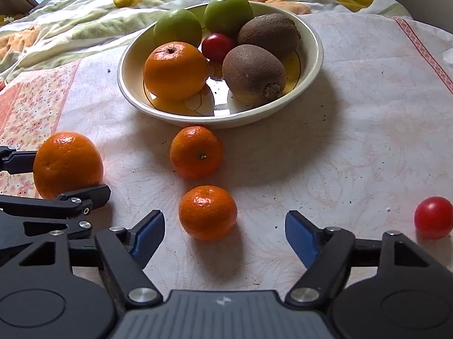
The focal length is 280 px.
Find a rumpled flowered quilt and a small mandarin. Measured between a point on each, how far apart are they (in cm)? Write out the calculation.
Rumpled flowered quilt: pixel (71, 16), depth ≈ 82.0 cm
Small mandarin: pixel (208, 213), depth ≈ 16.4 cm
Offset across the image ≈ 76.4 cm
Depth offset = 82.0 − 16.4 = 65.6 cm
Total distance = √(offset across the image² + depth offset²) = √(76.4² + 65.6²) = 100.7 cm
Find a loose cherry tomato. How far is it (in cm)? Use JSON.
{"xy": [435, 217], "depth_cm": 14.2}
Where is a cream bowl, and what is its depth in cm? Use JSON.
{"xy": [219, 121], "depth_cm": 19.5}
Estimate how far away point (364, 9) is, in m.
0.62
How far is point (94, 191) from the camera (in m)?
0.18
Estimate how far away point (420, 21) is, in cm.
74.9
